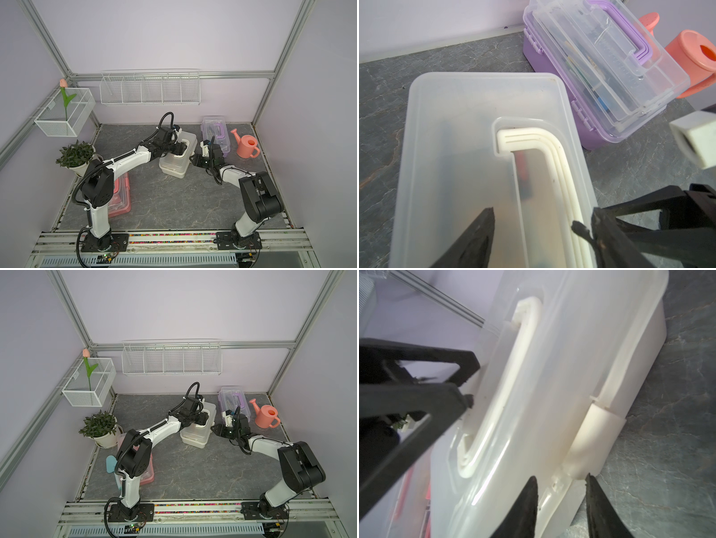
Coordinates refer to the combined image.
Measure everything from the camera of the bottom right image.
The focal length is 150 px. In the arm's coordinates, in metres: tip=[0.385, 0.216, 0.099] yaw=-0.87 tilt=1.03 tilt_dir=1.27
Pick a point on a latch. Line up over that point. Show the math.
Latch: pixel (596, 437)
Going straight down, the gripper lands at: (616, 477)
Error right in the image ≈ 0.021 m (as if seen from straight overhead; perspective puts the point's pixel left of the landing spot)
Error up in the image ≈ 0.029 m
Image right, in the arm's axes = (cos(yaw), sin(yaw)) = (cos(-0.87), sin(-0.87)) = (0.645, -0.764)
Image up, in the arm's axes = (-sin(yaw), cos(yaw)) = (0.764, 0.645)
Move = error right × image right + error up × image up = 0.021 × (0.645, -0.764) + 0.029 × (0.764, 0.645) = (0.036, 0.003) m
Target = tip + move = (0.385, 0.216) + (0.036, 0.003) = (0.421, 0.219) m
Length of the move = √(0.036² + 0.003²) = 0.036 m
Lined up before the move (within 0.02 m)? 0.036 ≥ 0.02, so no
